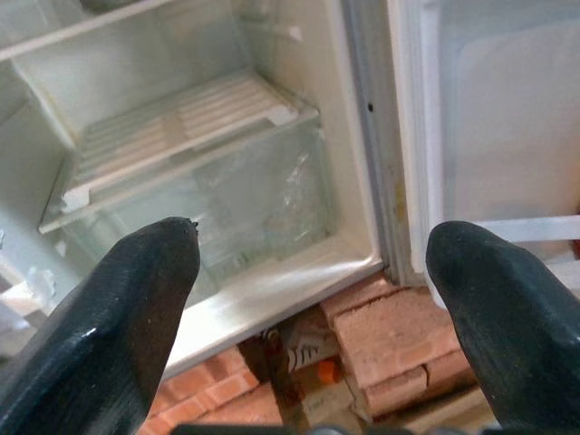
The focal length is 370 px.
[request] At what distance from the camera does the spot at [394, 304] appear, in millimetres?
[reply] The spot at [394, 304] sits about 552 millimetres away.
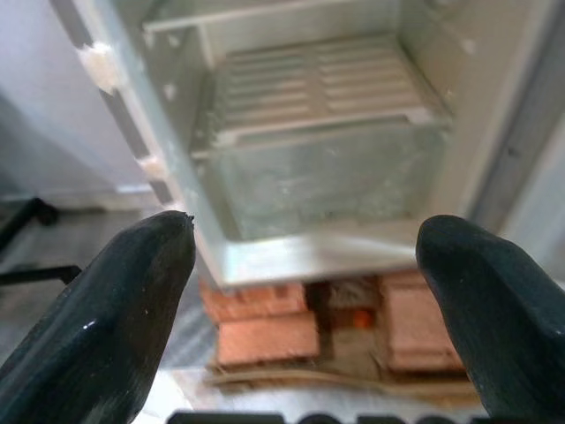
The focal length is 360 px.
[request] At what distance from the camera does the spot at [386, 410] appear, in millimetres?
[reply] The spot at [386, 410] sits about 674 millimetres away.
